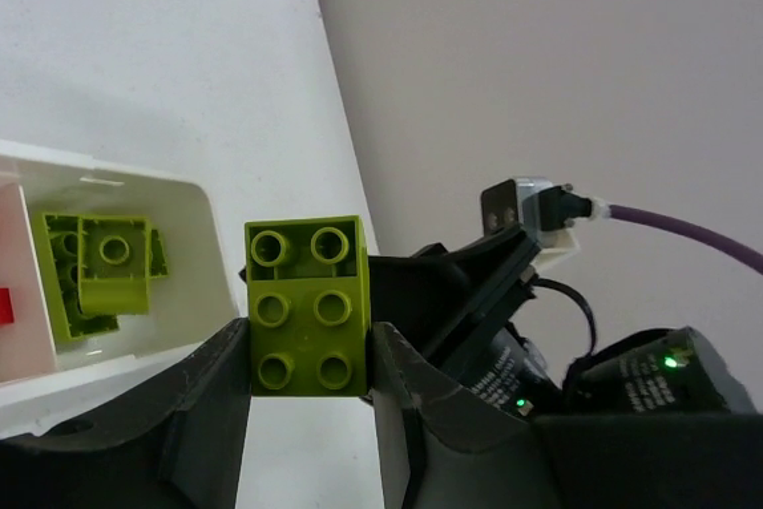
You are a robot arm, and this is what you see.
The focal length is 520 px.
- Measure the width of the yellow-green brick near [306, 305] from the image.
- 0.033 metres
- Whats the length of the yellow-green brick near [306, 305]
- 0.048 metres
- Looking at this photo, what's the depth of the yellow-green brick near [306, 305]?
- 0.141 metres
